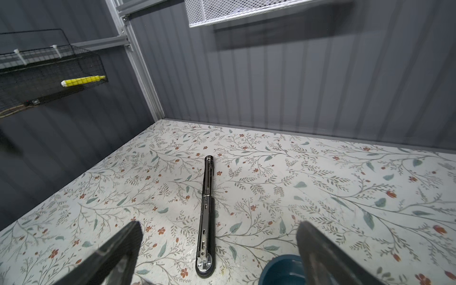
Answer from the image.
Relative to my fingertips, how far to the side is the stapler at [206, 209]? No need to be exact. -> 26 mm left
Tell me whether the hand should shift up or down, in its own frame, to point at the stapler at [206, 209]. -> down
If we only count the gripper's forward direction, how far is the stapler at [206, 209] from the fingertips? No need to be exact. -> 193 mm
